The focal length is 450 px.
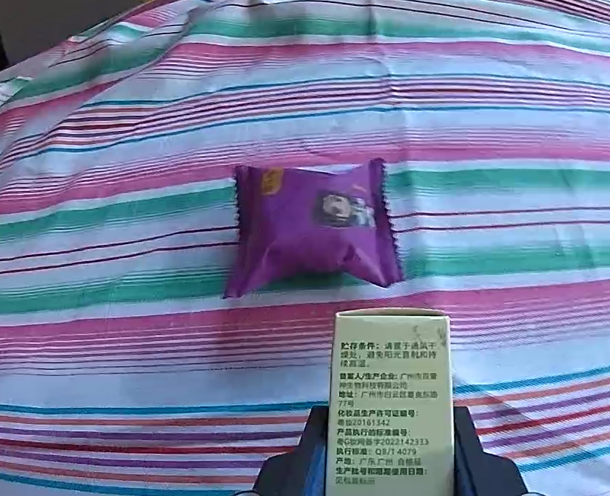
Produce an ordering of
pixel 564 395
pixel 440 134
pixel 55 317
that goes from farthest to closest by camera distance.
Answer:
pixel 440 134, pixel 55 317, pixel 564 395

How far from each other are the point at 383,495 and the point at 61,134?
0.26 m

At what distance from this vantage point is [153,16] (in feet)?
1.01

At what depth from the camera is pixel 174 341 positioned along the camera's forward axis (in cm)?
16.7

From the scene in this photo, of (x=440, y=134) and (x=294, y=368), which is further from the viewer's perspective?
(x=440, y=134)

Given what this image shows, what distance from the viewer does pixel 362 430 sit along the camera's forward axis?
9.8 centimetres

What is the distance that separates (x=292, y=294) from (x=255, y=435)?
5.6 centimetres

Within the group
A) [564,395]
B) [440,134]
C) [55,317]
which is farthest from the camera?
[440,134]

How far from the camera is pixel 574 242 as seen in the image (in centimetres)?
16.9

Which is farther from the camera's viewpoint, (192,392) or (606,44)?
(606,44)

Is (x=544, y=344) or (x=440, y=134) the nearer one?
(x=544, y=344)

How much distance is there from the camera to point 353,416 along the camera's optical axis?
100 mm

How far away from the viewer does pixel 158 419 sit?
150 millimetres

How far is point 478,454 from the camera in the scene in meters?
0.09

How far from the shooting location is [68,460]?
143 millimetres

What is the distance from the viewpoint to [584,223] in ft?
0.57

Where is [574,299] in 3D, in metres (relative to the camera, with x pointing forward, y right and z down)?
(0.154, 0.107, 0.019)

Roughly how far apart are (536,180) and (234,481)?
18.3 cm

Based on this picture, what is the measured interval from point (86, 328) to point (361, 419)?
13.2 cm

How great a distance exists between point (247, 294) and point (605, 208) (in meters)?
0.17

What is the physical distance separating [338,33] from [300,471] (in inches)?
10.27

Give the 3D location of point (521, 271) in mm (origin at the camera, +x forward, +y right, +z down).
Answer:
(165, 87, 8)

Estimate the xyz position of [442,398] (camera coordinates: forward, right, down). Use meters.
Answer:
(0.098, 0.032, 0.036)
